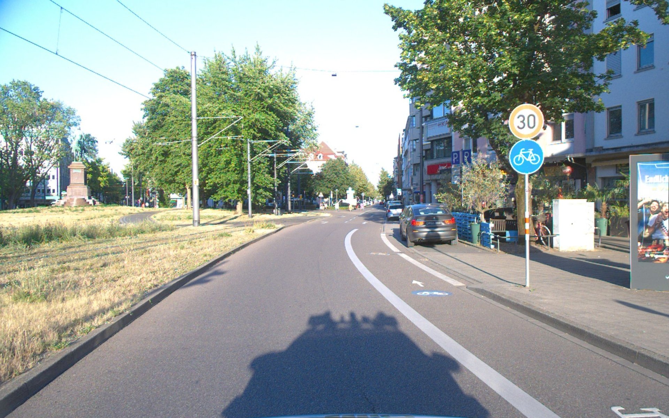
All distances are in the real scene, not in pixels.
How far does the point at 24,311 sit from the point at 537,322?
22.0 ft

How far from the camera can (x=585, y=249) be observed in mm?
17848

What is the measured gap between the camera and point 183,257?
14940 millimetres

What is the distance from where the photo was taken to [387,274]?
41.9 feet

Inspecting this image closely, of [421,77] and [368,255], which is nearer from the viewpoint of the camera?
[368,255]

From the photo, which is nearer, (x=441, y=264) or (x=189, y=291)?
(x=189, y=291)

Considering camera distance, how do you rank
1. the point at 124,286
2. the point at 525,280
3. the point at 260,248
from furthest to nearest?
the point at 260,248 > the point at 525,280 > the point at 124,286

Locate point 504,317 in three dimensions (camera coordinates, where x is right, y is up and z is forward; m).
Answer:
(2.29, -1.49, 7.85)

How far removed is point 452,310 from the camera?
841 cm

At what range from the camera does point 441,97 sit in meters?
20.9

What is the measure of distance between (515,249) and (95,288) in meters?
13.1

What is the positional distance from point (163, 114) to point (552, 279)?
2356 inches

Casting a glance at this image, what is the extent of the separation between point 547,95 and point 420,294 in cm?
1114

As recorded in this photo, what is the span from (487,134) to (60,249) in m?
14.7

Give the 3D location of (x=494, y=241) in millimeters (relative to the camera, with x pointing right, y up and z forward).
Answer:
(5764, -1269, 20951)

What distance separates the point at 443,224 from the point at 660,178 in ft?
35.9

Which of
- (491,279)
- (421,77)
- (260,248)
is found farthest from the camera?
(421,77)

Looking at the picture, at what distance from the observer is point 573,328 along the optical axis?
23.3 feet

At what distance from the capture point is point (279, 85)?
54186mm

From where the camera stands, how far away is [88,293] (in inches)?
332

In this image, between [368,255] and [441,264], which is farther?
[368,255]

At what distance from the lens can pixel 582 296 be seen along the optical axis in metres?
8.78

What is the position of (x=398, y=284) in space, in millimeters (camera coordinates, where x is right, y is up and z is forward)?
(1161, -1481, 11089)
